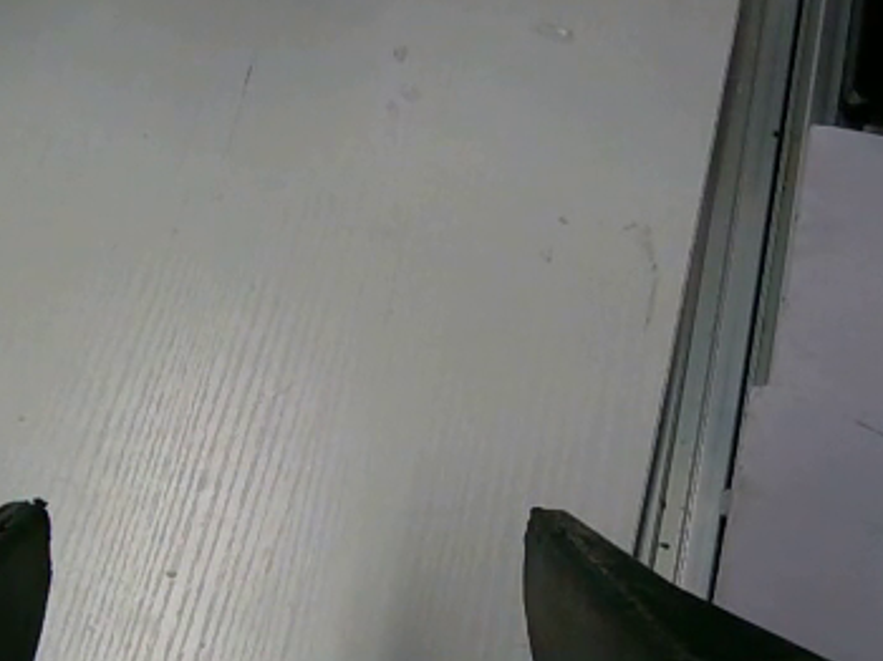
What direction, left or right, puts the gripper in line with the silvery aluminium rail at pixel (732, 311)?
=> right
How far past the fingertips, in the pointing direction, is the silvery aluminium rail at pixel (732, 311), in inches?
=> 5.5 inches
